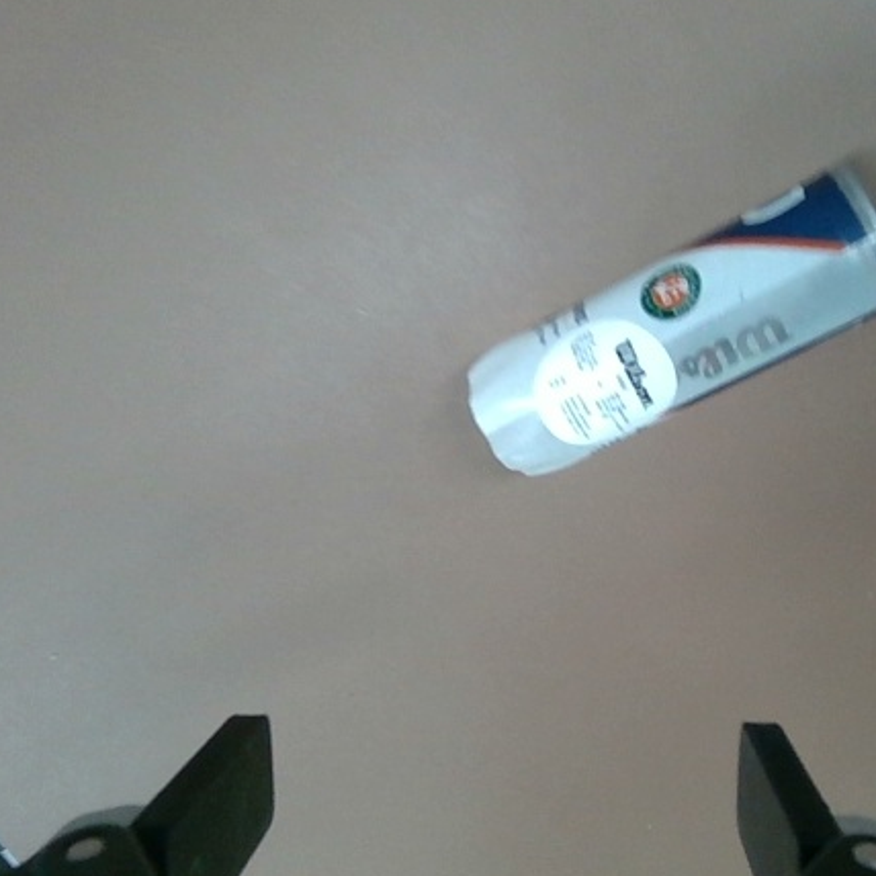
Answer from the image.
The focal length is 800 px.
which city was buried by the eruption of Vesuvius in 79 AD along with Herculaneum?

Pompeii

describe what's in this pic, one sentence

A Wilson tennis ball can lies on its side on a plain brownish-grey surface, with two dark gripper fingers at the bottom of the view.

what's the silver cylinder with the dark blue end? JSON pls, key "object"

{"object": "tennis ball can"}

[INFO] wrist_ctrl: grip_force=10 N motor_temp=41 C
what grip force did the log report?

10 N

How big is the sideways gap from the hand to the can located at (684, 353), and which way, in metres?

0.070 m right or so.

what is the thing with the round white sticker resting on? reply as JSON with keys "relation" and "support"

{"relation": "on", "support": "plain brownish-grey surface"}

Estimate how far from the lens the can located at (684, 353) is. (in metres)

It's roughly 0.377 m from the lens.

